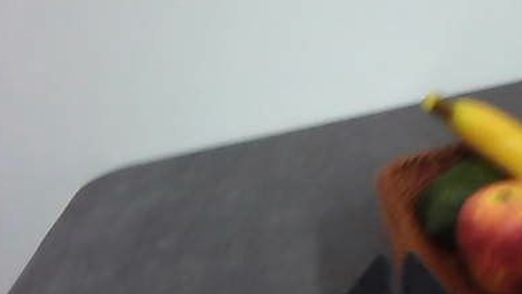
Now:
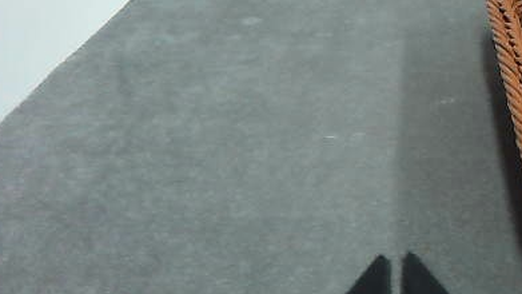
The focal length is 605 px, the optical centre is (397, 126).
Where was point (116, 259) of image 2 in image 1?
out of view
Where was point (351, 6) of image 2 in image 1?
[262, 205]
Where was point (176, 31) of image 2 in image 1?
[94, 268]
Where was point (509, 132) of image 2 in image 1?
out of view
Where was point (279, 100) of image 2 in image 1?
out of view
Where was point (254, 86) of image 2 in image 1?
out of view
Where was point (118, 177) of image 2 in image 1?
out of view
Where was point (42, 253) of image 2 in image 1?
out of view
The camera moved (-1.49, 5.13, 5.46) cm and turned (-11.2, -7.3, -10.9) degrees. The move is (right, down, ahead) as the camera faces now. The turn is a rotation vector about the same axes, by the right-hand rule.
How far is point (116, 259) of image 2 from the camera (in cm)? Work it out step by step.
Same point in image 1: out of view, so can't triangulate
Estimated depth ≈ 29.1 cm
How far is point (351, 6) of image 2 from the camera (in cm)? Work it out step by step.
Same point in image 1: (262, 205)
Lens distortion: small
Without the rotation = (262, 205) rotated by (11.2, 7.3, 10.9) degrees = (340, 67)
Disparity in y = 67 − 6 = 61 px
Pixels from centre = 67 − 126 = -59 px
Depth = (focal length × move down − pixels from centre × move ahead) / disparity = (605 × 5.13 − (-59) × 5.46) / 61 = (3103.65 − (-322.14)) / 61 = 3425.79 / 61 = 56.2 cm
